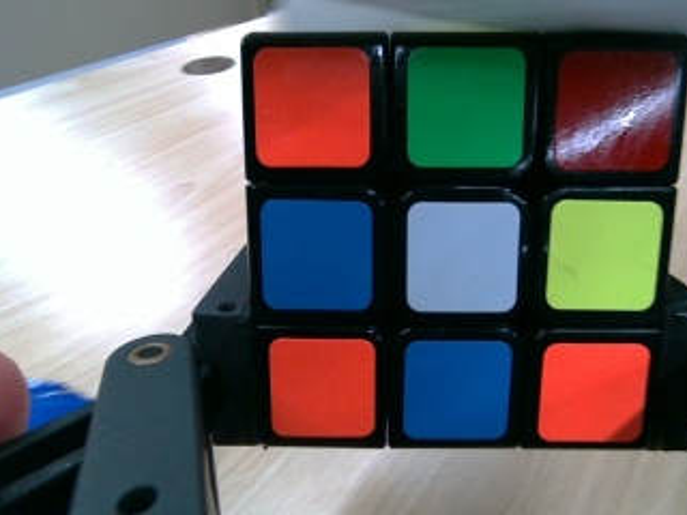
**Question:** Tell me the distance from the viewpoint to the spot at (x=662, y=410). In inches, please.
**Answer:** 3

**Question:** Along the viewing direction, how far away is the spot at (x=217, y=140) (inches)?
**Answer:** 13

**Question:** At what distance from the camera does the spot at (x=368, y=258) appear (inches)?
**Answer:** 3

**Question:** What's the depth to the cube at (x=462, y=237) (inches)?
**Answer:** 3

